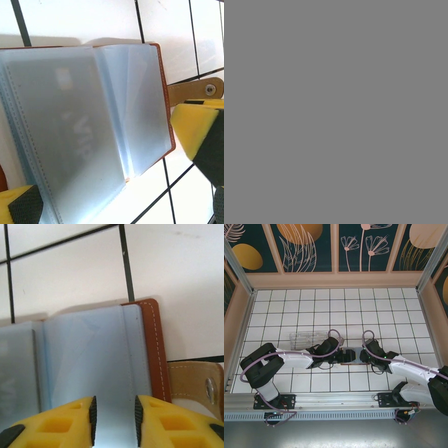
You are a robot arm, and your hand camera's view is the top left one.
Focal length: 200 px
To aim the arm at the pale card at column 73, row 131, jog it 0.030 m left and 0.019 m up.
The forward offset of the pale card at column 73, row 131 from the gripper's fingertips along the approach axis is 0.026 m.
